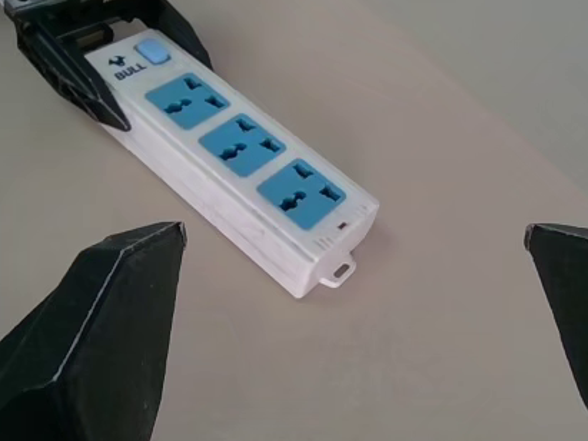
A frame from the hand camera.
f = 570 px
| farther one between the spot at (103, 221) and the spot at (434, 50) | the spot at (434, 50) |
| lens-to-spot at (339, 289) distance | 11.6 inches |
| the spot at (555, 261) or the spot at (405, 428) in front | the spot at (555, 261) |
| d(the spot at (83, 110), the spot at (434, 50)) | 9.9 inches |
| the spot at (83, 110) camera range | 12.7 inches |
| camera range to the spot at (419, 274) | 12.2 inches |
